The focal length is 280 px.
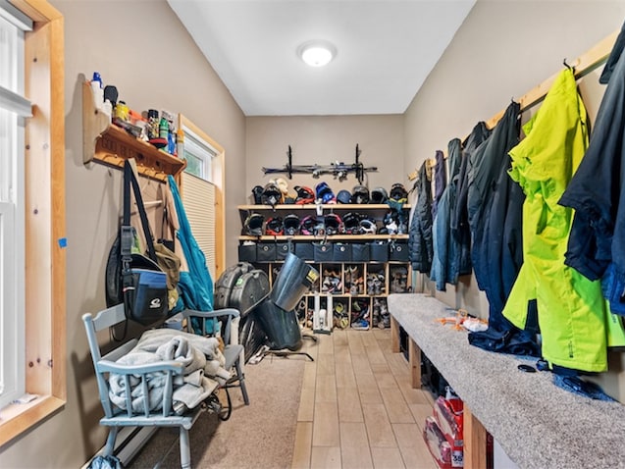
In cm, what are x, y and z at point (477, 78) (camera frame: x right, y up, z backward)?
(124, 118, -213)

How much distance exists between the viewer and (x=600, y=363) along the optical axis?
3.28 feet

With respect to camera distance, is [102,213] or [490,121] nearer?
[102,213]

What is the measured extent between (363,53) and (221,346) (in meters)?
2.89

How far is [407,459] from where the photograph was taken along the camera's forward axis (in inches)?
63.3

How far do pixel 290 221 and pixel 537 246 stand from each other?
297 centimetres

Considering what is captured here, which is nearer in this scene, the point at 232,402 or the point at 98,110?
the point at 98,110

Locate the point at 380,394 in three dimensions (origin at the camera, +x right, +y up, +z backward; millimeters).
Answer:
(540, -1278, -2259)

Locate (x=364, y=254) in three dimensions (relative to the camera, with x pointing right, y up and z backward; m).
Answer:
(0.67, -0.26, -3.64)

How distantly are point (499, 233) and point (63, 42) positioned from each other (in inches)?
87.7

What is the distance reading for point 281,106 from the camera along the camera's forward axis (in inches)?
153

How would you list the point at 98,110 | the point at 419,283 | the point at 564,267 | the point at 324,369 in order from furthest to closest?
1. the point at 419,283
2. the point at 324,369
3. the point at 98,110
4. the point at 564,267

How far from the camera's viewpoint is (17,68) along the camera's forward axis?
3.92 feet

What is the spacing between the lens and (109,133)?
147 cm

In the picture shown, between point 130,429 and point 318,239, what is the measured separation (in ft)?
8.76

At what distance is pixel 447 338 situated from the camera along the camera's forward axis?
1.71 meters

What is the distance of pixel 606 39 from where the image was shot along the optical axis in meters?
1.08

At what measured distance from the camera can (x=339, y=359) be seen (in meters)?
2.90

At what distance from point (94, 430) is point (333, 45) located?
3.22 meters

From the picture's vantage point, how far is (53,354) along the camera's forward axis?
123cm

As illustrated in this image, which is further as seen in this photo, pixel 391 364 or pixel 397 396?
pixel 391 364

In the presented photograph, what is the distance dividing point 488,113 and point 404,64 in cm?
133

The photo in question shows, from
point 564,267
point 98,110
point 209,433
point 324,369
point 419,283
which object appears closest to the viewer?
point 564,267
